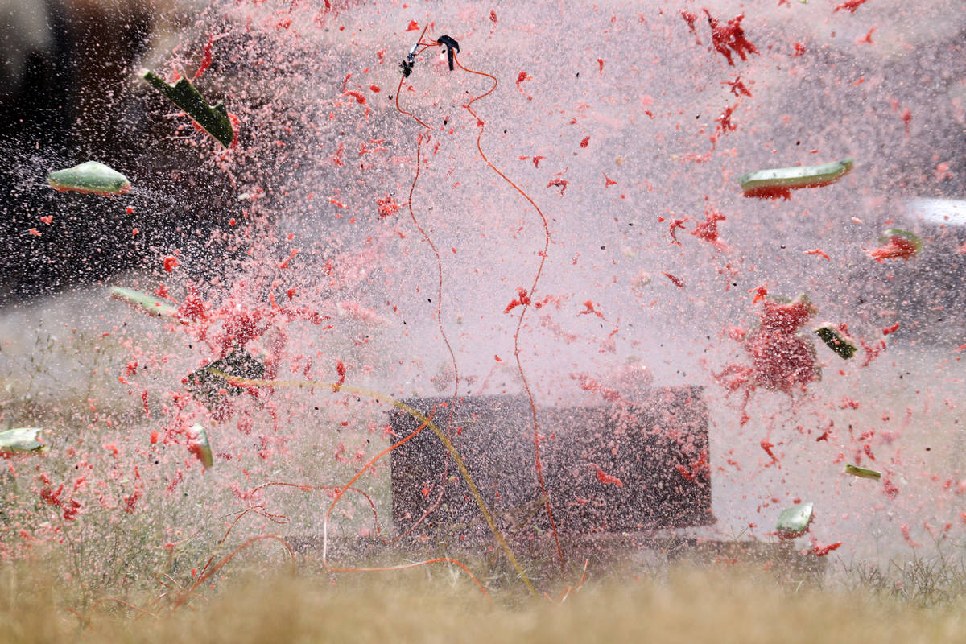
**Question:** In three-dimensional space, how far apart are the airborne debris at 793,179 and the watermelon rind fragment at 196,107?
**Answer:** 0.895 m

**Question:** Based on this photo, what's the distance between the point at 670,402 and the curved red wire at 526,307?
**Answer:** 0.255 m

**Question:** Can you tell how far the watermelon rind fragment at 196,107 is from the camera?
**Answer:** 0.994 m

